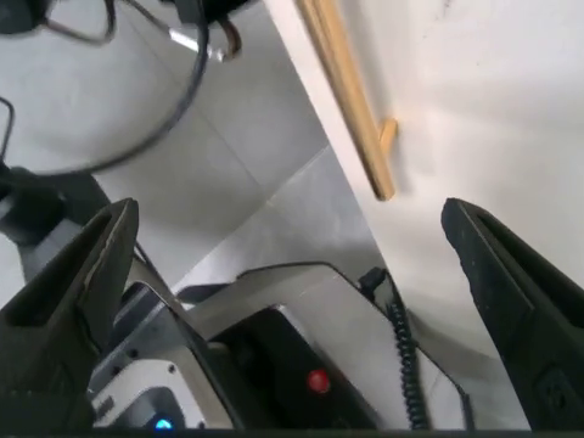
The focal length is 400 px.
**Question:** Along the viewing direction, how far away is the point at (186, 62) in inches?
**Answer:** roughly 26.7 in

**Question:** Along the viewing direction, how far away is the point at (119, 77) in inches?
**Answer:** roughly 24.5 in

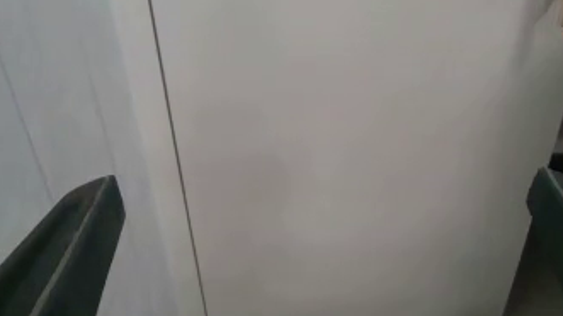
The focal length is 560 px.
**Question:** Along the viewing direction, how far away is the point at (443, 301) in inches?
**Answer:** roughly 28.6 in

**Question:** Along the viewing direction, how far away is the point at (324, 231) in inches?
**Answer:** roughly 25.9 in

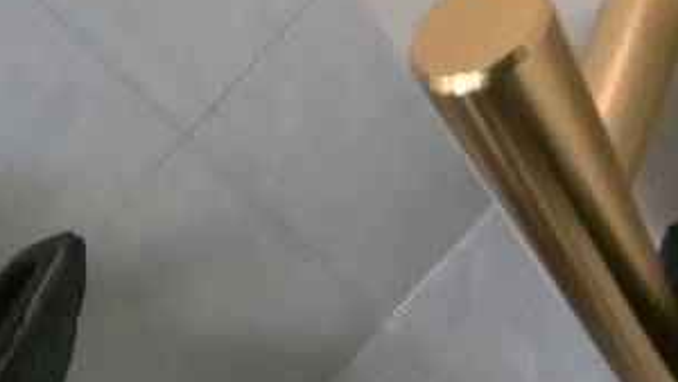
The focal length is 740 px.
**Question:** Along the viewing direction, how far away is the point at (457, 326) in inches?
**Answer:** roughly 33.9 in

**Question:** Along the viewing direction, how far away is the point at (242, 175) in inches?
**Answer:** roughly 26.1 in

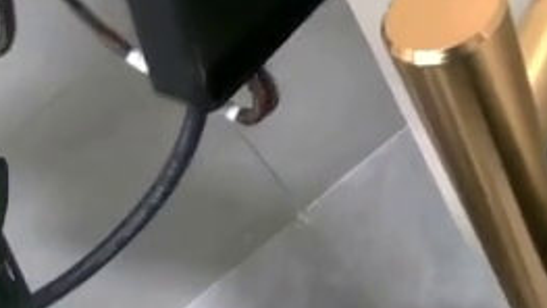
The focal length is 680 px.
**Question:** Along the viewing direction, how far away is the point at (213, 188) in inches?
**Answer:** roughly 31.0 in

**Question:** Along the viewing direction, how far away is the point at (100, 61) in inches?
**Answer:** roughly 25.1 in

